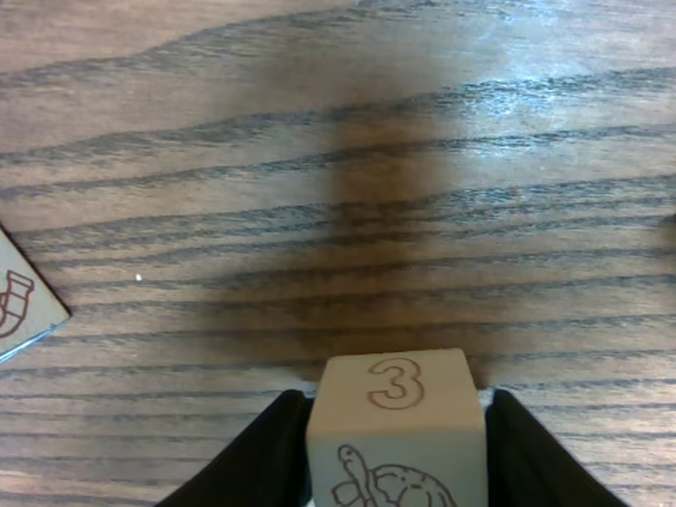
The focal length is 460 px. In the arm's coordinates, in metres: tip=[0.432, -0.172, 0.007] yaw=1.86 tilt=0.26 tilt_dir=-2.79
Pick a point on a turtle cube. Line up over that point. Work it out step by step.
Turtle cube: pixel (397, 428)
Going straight down, the gripper lands at: (380, 416)
Error right in the picture ~ 0.004 m
Error up in the picture ~ 0.008 m, after correcting for the viewing angle (in raw pixels, the point is below the landing spot)
Picture right, in the arm's axes = (cos(yaw), sin(yaw)) = (cos(1.86), sin(1.86)) = (-0.285, 0.958)
Picture up, in the arm's axes = (-sin(yaw), cos(yaw)) = (-0.958, -0.285)
Move = error right * picture right + error up * picture up = 0.004 * (-0.285, 0.958) + 0.008 * (-0.958, -0.285) = (-0.009, 0.002) m
Target = tip + move = (0.432, -0.172) + (-0.009, 0.002) = (0.423, -0.170) m
Length of the move = sqrt((-0.009)**2 + 0.002**2) = 0.009 m
Lined up already (within 0.02 m)? 0.009 < 0.02, so yes
